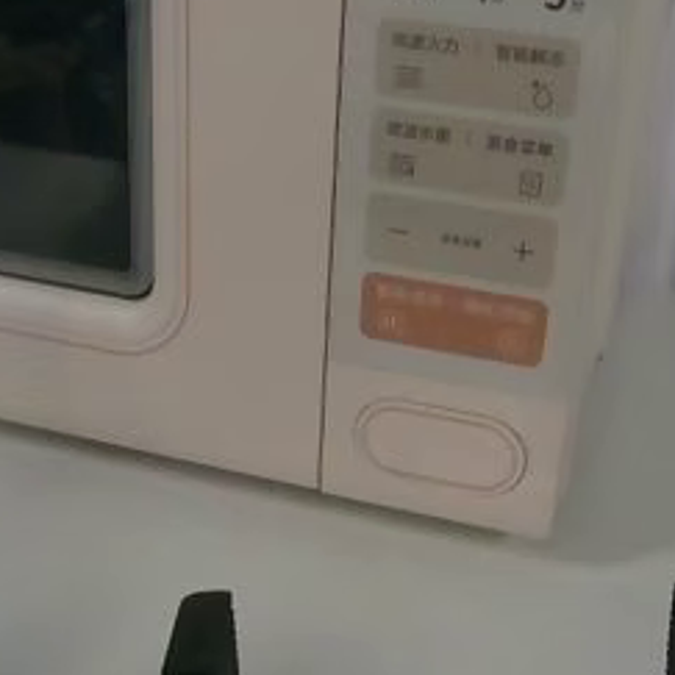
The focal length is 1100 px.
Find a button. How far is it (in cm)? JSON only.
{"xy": [418, 443], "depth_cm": 35.9}
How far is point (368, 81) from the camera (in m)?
0.32
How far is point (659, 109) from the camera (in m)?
0.64
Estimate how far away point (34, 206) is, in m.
0.37
